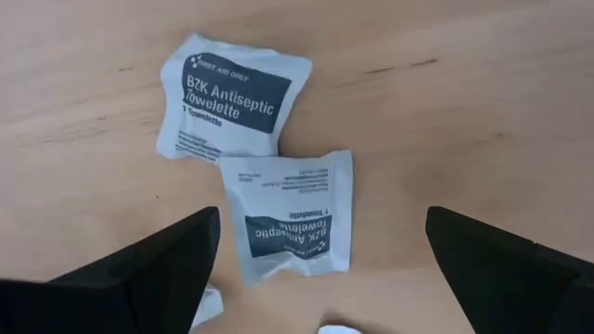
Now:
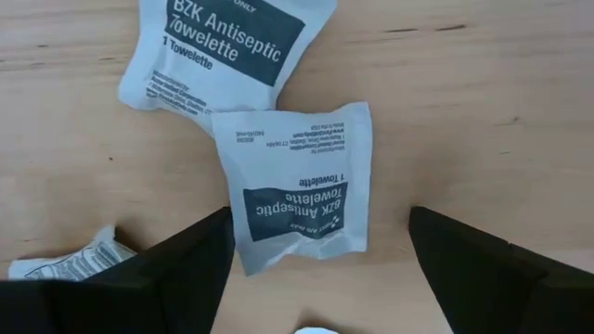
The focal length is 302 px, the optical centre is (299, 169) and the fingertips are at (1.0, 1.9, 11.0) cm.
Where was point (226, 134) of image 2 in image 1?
[230, 174]
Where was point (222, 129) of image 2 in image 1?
[227, 170]
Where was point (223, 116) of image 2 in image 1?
[227, 160]
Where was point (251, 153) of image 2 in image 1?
[250, 190]
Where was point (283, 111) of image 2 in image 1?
[277, 157]
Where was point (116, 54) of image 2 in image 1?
[152, 118]
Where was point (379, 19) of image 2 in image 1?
[356, 64]
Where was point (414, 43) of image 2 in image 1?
[392, 80]
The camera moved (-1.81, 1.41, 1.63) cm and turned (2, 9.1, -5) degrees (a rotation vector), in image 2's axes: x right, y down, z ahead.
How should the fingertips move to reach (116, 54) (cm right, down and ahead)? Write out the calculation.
Match in image 1: (152, 118)
Lens distortion: small
With the camera's turn undone = (152, 118) rotated by (-2, -9.1, 5) degrees = (94, 108)
Disparity in y = 108 − 54 = 54 px
Pixels from centre = 108 − 169 = -61 px
Depth = (focal length × move down − pixels from centre × move ahead) / disparity = (302 × 1.41 − (-61) × 1.63) / 54 = (425.82 − (-99.43)) / 54 = 525.25 / 54 = 9.7 cm
Right of the camera = (x − centre x) × depth / focal length = (116 − 299) × 9.7 / 302 = -5.9 cm
Down from the camera = (y − centre y) × depth / focal length = (54 − 169) × 9.7 / 302 = -3.7 cm
From the fingertips = (right, down, depth) − fingertips = (-5.9, -3.7, 9.7) − (1.0, 1.9, 11.0) = (-6.9, -5.6, -1.3) cm
Would closing now pinch that exact spot? no
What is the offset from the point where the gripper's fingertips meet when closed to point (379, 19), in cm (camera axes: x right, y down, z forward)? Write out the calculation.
Match in image 1: (356, 64)
Lens distortion: small
With the camera's turn undone = (356, 64) rotated by (-2, -9.1, 5) degrees = (315, 81)
Disparity in x = 315 − 379 = -64 px
Pixels from centre = 315 − 299 = 16 px
Depth = (focal length × move right − pixels from centre × move ahead) / disparity = (302 × (-1.81) − 16 × 1.63) / (-64) = (-546.62 − 26.08) / (-64) = -572.7 / (-64) = 8.9 cm
Right of the camera = (x − centre x) × depth / focal length = (379 − 299) × 8.9 / 302 = 2.4 cm
Down from the camera = (y − centre y) × depth / focal length = (19 − 169) × 8.9 / 302 = -4.4 cm
From the fingertips = (right, down, depth) − fingertips = (2.4, -4.4, 8.9) − (1.0, 1.9, 11.0) = (1.4, -6.3, -2.1) cm
Would closing now pinch that exact spot? no
